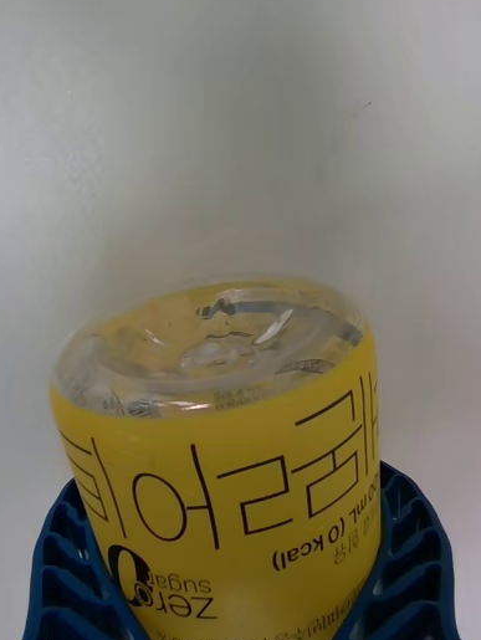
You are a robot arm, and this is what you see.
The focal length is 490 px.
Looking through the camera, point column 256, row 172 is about 0.145 m away.
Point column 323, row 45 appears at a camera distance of 0.137 m.
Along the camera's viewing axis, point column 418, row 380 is 0.182 m out.
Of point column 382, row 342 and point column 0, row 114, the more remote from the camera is point column 382, row 342.
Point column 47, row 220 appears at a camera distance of 0.136 m.
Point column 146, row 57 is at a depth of 0.128 m.
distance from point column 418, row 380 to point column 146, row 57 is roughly 0.141 m
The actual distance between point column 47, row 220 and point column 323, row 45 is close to 0.093 m.
